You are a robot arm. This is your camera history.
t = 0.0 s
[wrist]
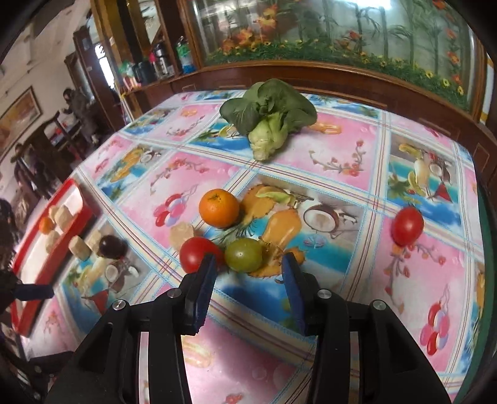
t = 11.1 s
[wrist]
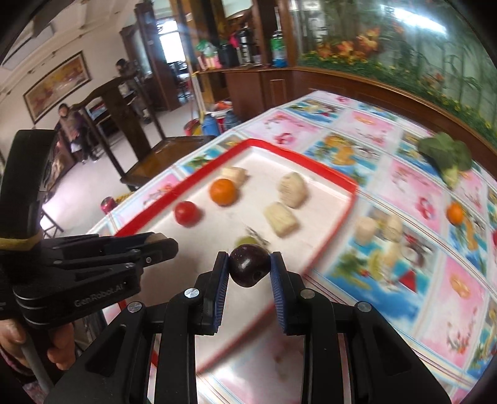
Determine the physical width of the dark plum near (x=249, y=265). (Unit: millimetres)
Roughly 28 millimetres

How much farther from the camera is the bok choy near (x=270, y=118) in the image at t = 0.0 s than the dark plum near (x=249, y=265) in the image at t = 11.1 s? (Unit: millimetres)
94 millimetres

